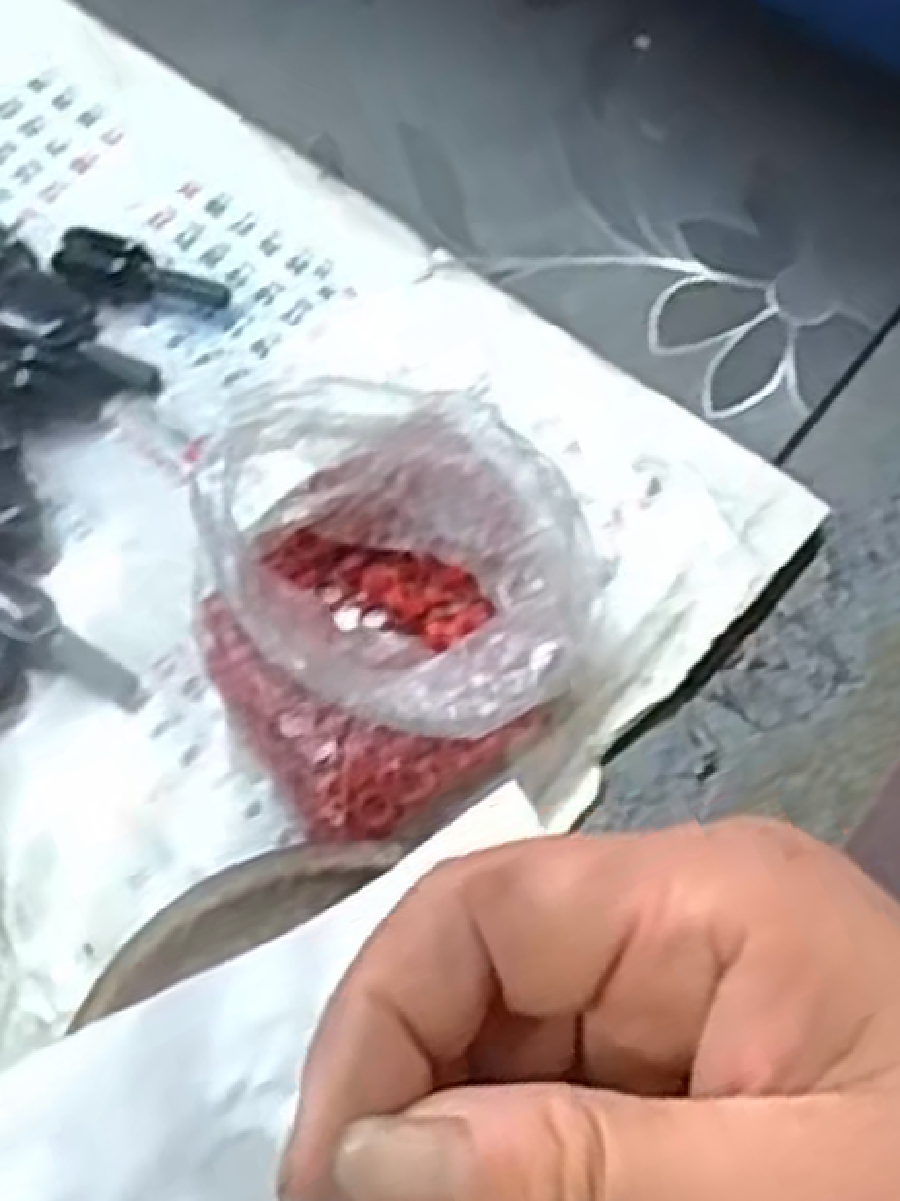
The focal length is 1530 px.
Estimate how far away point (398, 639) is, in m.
0.284
